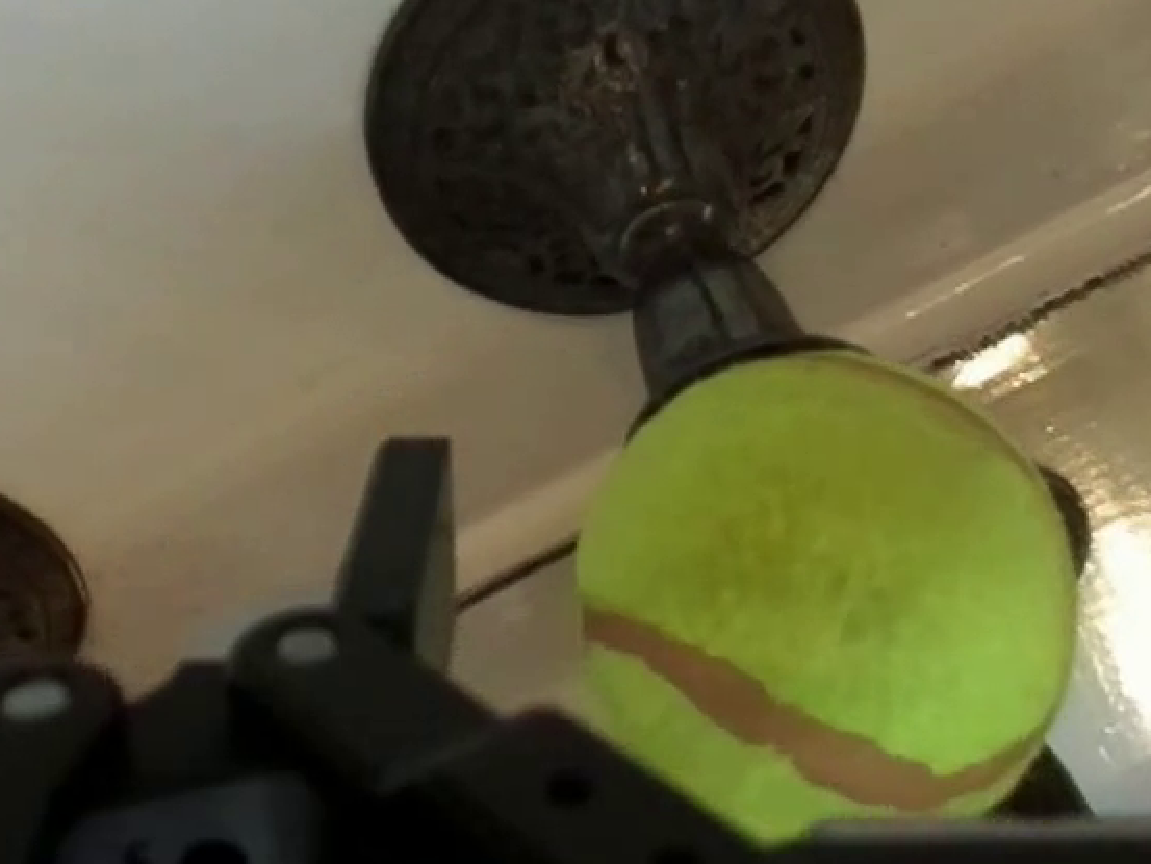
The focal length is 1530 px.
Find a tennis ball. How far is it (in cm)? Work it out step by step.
Pixel: (827, 548)
Endpoints: (584, 618), (1072, 566)
Size in the image = sqrt((1072 - 584)^2 + (618 - 566)^2) = 491 px
Actual size: about 5.8 cm
Distance from the camera = focal length * actual size / size in the image = 1530 * 5.8 / 491 = 18.1 cm
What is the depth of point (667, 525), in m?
0.18
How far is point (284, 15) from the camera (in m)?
0.25
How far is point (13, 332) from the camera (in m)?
0.28
